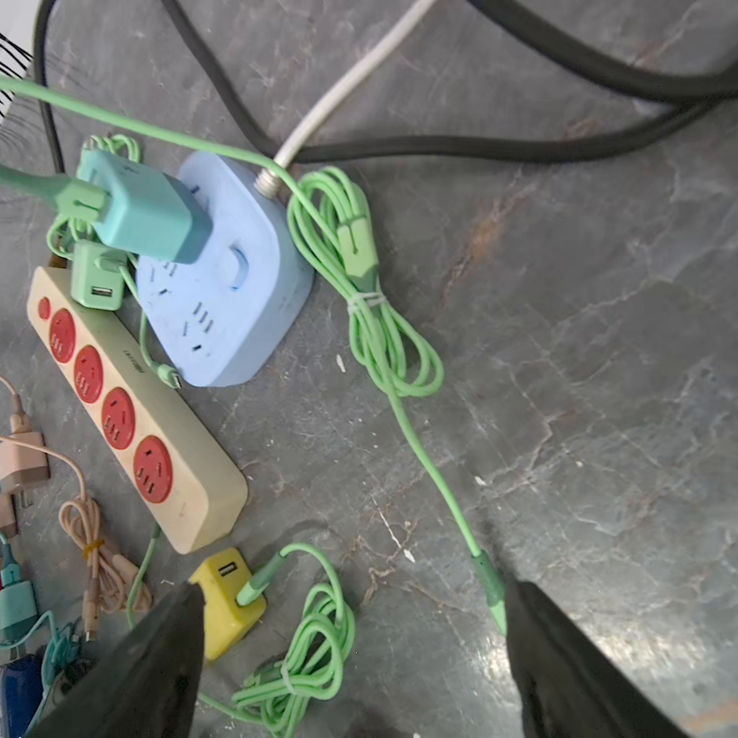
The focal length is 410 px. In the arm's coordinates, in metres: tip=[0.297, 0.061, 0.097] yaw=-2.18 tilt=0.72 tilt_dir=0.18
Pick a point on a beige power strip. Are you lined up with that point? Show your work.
Beige power strip: pixel (192, 488)
Spot straight below the gripper: (472, 503)
Offset right in the image ≈ -0.145 m
Offset up in the image ≈ -0.010 m, ignoring height (the point only appears above the landing spot because of the viewpoint)
Image right, in the arm's axes = (cos(yaw), sin(yaw)) = (cos(-2.18), sin(-2.18)) = (-0.572, -0.820)
Image up, in the arm's axes = (-sin(yaw), cos(yaw)) = (0.820, -0.572)
Move = offset right × image right + offset up × image up = -0.145 × (-0.572, -0.820) + (-0.010) × (0.820, -0.572) = (0.075, 0.125) m
Goal = tip + move = (0.297, 0.061) + (0.075, 0.125) = (0.372, 0.186) m
Distance to move = √(0.075² + 0.125²) = 0.146 m
Lined up (within 0.02 m)? 0.146 ≥ 0.02, so no
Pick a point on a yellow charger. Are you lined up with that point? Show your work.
Yellow charger: pixel (221, 575)
Spot straight below the gripper: (472, 503)
Offset right in the image ≈ -0.136 m
Offset up in the image ≈ -0.056 m
Image right, in the arm's axes = (cos(yaw), sin(yaw)) = (cos(-2.18), sin(-2.18)) = (-0.572, -0.820)
Image up, in the arm's axes = (-sin(yaw), cos(yaw)) = (0.820, -0.572)
Move = offset right × image right + offset up × image up = -0.136 × (-0.572, -0.820) + (-0.056) × (0.820, -0.572) = (0.032, 0.144) m
Goal = tip + move = (0.297, 0.061) + (0.032, 0.144) = (0.329, 0.205) m
Distance to move = √(0.032² + 0.144²) = 0.148 m
Lined up (within 0.02 m)? 0.148 ≥ 0.02, so no
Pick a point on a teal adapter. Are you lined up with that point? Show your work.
Teal adapter: pixel (152, 221)
Spot straight below the gripper: (472, 503)
Offset right in the image ≈ -0.123 m
Offset up in the image ≈ 0.112 m
Image right, in the arm's axes = (cos(yaw), sin(yaw)) = (cos(-2.18), sin(-2.18)) = (-0.572, -0.820)
Image up, in the arm's axes = (-sin(yaw), cos(yaw)) = (0.820, -0.572)
Move = offset right × image right + offset up × image up = -0.123 × (-0.572, -0.820) + 0.112 × (0.820, -0.572) = (0.162, 0.037) m
Goal = tip + move = (0.297, 0.061) + (0.162, 0.037) = (0.459, 0.098) m
Distance to move = √(0.162² + 0.037²) = 0.166 m
Lined up (within 0.02 m)? 0.166 ≥ 0.02, so no
